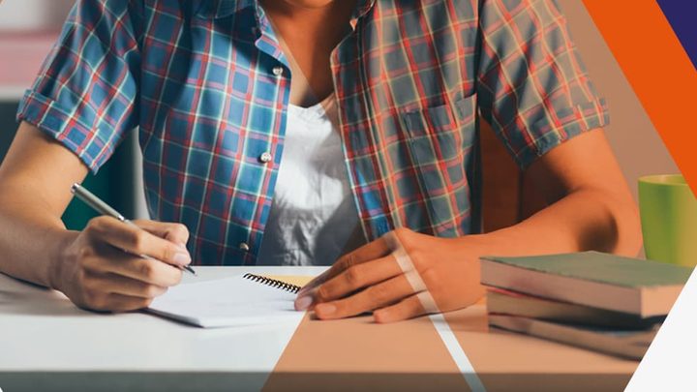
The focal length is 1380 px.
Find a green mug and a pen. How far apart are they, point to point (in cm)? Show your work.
Green mug: at (668, 219), depth: about 128.9 cm
Pen: at (110, 213), depth: about 125.8 cm
Gap across the image: about 51.5 cm
Depth gap = 128.9 - 125.8 = 3.1 cm
Total distance = sqrt(gap across the image^2 + depth gap^2) = sqrt(51.5^2 + 3.1^2) = 51.6 cm
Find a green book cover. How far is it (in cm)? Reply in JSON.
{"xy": [602, 269], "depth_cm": 113.7}
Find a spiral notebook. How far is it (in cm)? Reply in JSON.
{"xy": [229, 303], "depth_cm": 122.6}
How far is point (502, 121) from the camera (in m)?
1.684
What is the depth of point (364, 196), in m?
1.641
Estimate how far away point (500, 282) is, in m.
1.168
